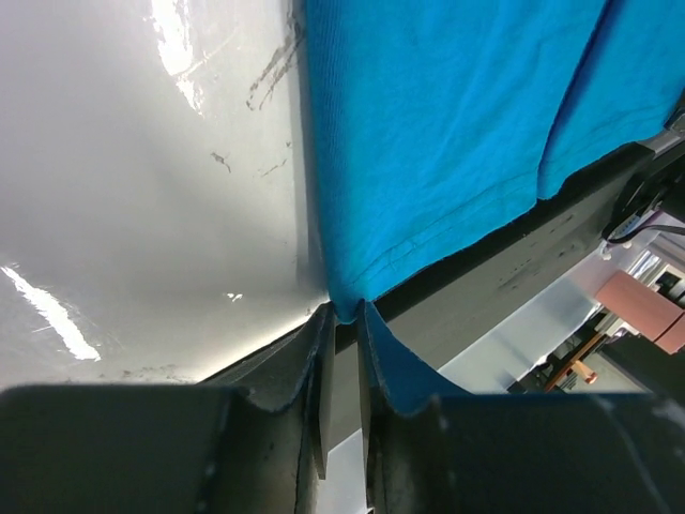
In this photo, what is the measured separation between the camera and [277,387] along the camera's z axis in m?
0.077

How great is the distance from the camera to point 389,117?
0.347 feet

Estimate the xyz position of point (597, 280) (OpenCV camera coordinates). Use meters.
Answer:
(0.346, 0.029, 0.578)

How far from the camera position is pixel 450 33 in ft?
0.333

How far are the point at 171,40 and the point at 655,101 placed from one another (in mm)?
248

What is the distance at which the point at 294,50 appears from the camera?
84 mm

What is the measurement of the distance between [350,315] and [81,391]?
0.117 metres

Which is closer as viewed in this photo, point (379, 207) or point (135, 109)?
point (135, 109)

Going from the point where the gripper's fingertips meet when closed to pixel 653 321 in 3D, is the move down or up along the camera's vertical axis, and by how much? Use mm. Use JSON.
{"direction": "down", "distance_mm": 78}

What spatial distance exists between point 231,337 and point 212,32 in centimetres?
8.9

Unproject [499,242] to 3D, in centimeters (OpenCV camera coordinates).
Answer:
(8.7, -1.0, 24.2)

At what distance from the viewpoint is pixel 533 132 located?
15.9 cm

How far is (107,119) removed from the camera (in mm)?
70

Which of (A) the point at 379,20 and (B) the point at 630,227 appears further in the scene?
(B) the point at 630,227

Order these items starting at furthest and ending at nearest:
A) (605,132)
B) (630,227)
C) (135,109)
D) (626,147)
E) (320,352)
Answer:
(630,227), (626,147), (605,132), (320,352), (135,109)

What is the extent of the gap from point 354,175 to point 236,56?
4.3 cm

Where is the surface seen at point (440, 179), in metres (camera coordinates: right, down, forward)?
(0.030, -0.026, 0.139)

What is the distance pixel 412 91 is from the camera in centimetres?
10.6

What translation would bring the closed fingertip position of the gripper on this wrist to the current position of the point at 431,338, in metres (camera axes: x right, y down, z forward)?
(0.054, 0.031, 0.112)

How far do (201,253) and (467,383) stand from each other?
0.396 meters

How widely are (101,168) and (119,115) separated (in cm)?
1.1

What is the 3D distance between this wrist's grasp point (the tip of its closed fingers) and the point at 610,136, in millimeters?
171

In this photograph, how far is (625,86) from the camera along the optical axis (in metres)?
0.186

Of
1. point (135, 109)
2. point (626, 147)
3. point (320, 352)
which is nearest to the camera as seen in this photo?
point (135, 109)

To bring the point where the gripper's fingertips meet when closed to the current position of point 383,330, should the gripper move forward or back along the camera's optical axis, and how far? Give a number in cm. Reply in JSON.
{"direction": "back", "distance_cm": 3.4}

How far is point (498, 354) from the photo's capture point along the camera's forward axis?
0.450m

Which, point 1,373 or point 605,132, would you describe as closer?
point 1,373
